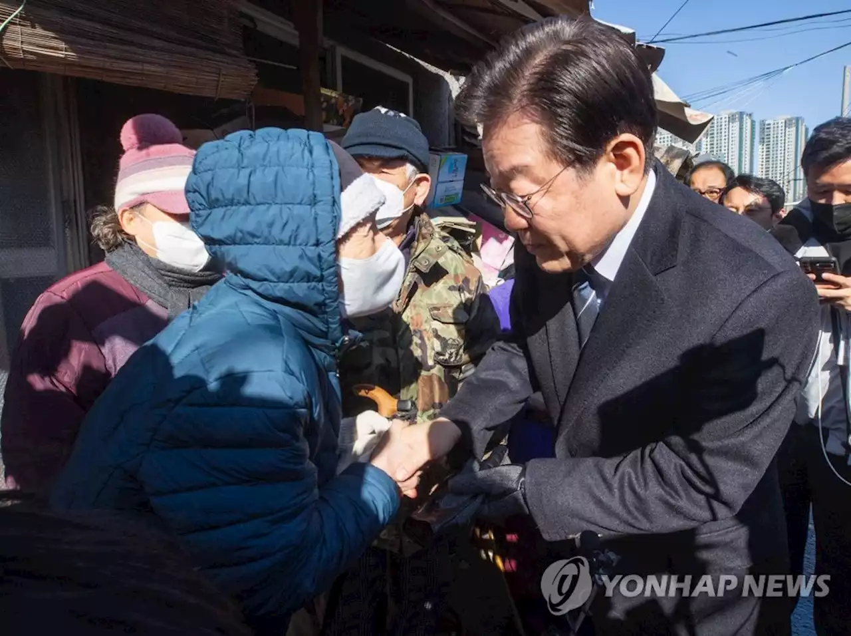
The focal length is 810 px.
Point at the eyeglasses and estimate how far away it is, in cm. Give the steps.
Position in the image: (516, 198)
Endpoints: (491, 200), (567, 169)
Size in the image = √((567 − 491)² + (200 − 169)²) = 82 px
Real size ≈ 14.1 cm
Depth = focal length × real size / size in the image = 810 × 14.1 / 82 = 139.3 cm
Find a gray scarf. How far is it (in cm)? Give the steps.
Position in the image: (161, 279)
Endpoints: (106, 255), (202, 297)
Size in the image = √((202 − 106)² + (297 − 255)²) = 105 px
Real size ≈ 22.0 cm
Depth = focal length × real size / size in the image = 810 × 22.0 / 105 = 169.7 cm
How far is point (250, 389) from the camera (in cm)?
116.8
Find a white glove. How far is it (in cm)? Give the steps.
Position in the image: (360, 438)
Endpoints: (337, 474), (379, 414)
Size in the image = √((379 − 337)² + (474 − 414)²) = 73 px
Real size ≈ 14.4 cm
Depth = focal length × real size / size in the image = 810 × 14.4 / 73 = 159.8 cm
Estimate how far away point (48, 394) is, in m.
1.581
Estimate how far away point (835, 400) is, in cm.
204.6
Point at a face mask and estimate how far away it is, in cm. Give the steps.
Position in the image: (371, 281)
Endpoints: (343, 316), (399, 249)
Size in the image = √((399 − 343)² + (316 − 249)²) = 87 px
Real size ≈ 15.0 cm
Depth = focal length × real size / size in the image = 810 × 15.0 / 87 = 139.7 cm
